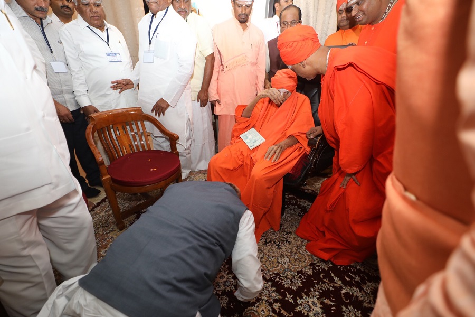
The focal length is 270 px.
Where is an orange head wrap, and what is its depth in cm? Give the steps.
Position in the image: (297, 44)
Edges: (280, 56), (315, 31)
Apparent size = √((315 − 280)² + (56 − 31)²) = 43 px
True size ≈ 25.7 cm
Distance = focal length × true size / apparent size = 270 × 25.7 / 43 = 161.4 cm
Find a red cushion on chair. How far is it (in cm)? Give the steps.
Position in the image: (143, 167)
Edges: (108, 173), (179, 161)
Apparent size = √((179 − 108)² + (173 − 161)²) = 72 px
True size ≈ 49.5 cm
Distance = focal length × true size / apparent size = 270 × 49.5 / 72 = 185.6 cm
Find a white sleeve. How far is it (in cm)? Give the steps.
Position in the image: (247, 260)
Edges: (246, 211), (248, 300)
Apparent size = √((248 − 246)² + (300 − 211)²) = 89 px
True size ≈ 40.8 cm
Distance = focal length × true size / apparent size = 270 × 40.8 / 89 = 123.8 cm
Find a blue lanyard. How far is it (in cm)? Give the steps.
Position in the image: (155, 28)
Edges: (148, 46), (169, 6)
Apparent size = √((169 − 148)² + (46 − 6)²) = 45 px
True size ≈ 38.0 cm
Distance = focal length × true size / apparent size = 270 × 38.0 / 45 = 228.0 cm
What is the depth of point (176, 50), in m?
2.229
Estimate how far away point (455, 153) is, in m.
0.522
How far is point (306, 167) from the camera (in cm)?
181.3
